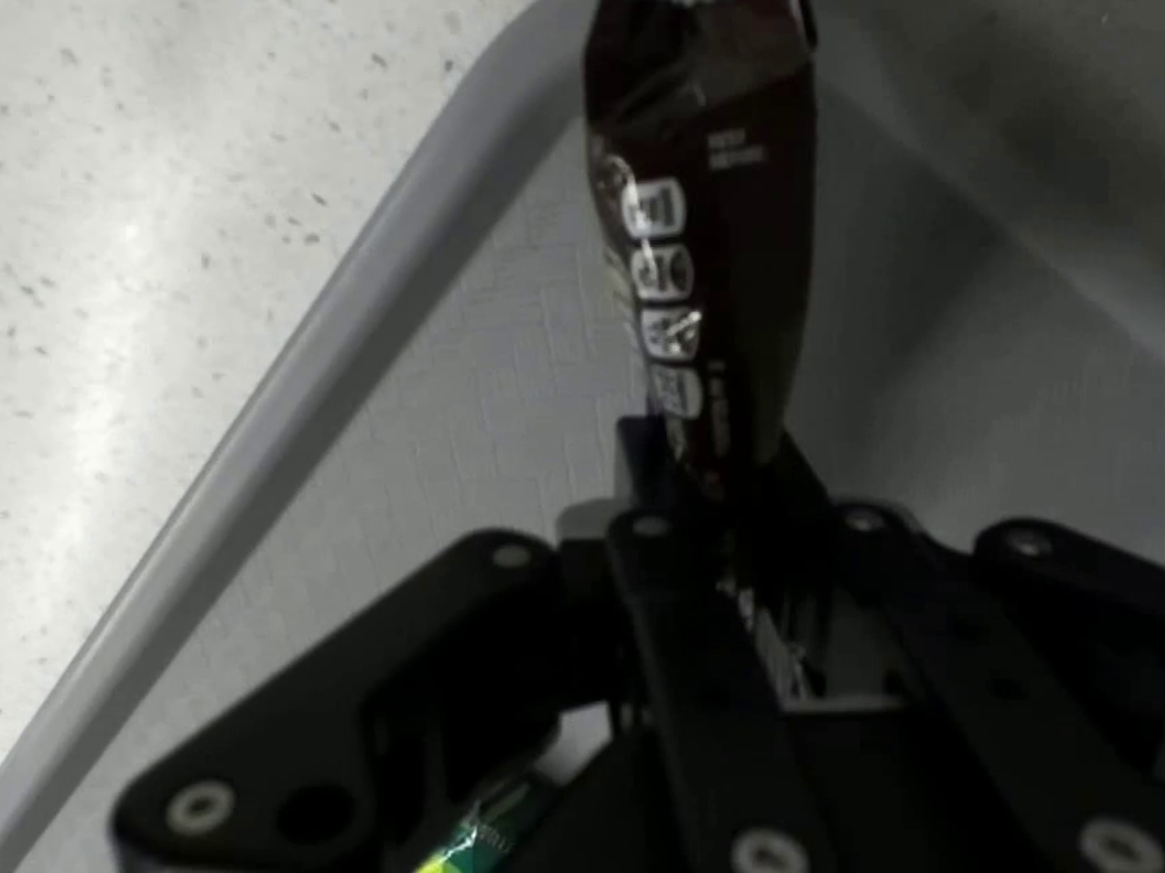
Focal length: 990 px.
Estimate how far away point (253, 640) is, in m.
0.246
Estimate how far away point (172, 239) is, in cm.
20.3
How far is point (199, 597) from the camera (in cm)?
23.5
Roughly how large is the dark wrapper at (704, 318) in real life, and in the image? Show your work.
True size ≈ 6.7 cm
Edges: (698, 3), (708, 496)
Apparent size = √((708 − 698)² + (496 − 3)²) = 493 px
